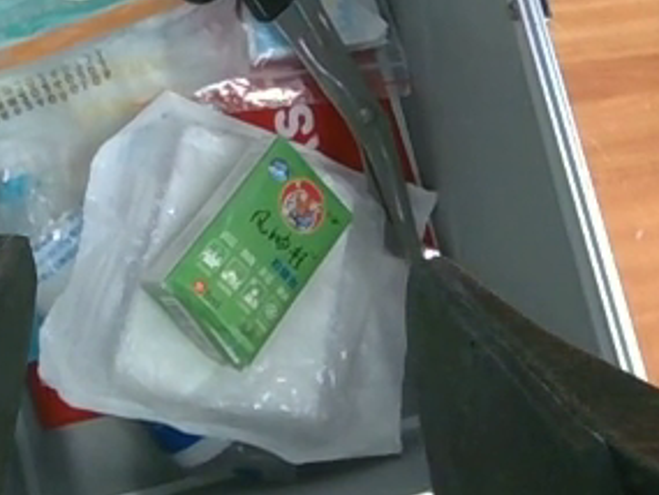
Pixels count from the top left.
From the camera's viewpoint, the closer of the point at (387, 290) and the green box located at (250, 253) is the green box located at (250, 253).
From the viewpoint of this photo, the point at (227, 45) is 29.6 centimetres away.
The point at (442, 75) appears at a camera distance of 29.1 centimetres.
